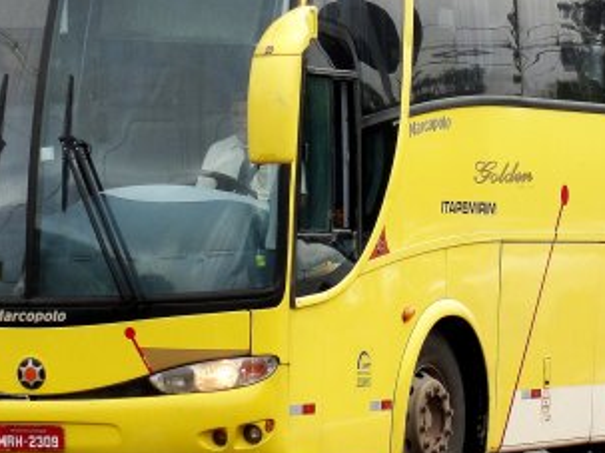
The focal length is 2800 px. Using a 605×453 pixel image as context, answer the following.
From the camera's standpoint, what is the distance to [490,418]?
17.0 metres

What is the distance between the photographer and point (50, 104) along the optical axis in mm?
14896

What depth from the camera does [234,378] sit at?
14.5 meters

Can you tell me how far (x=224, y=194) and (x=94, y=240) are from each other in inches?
28.5

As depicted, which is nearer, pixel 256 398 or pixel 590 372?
pixel 256 398

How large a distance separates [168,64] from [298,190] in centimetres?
96

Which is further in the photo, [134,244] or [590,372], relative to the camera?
[590,372]

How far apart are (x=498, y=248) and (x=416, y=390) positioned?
143 centimetres

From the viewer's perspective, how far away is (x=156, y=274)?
573 inches

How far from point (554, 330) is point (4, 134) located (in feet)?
14.9

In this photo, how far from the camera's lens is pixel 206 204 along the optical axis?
1457cm

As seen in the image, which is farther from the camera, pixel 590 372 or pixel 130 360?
pixel 590 372

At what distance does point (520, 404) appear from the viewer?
1741 cm

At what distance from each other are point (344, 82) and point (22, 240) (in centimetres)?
199

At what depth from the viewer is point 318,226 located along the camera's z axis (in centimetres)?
1497

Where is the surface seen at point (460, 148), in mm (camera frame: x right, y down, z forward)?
(935, -461, 16584)

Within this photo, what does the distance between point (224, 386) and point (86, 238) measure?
3.49ft

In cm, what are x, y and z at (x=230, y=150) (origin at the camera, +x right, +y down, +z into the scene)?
(-37, -40, 1463)

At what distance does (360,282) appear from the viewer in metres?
15.4

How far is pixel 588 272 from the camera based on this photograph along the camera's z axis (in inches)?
725

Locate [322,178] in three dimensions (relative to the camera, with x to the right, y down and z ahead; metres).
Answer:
(0.11, -0.26, 15.08)
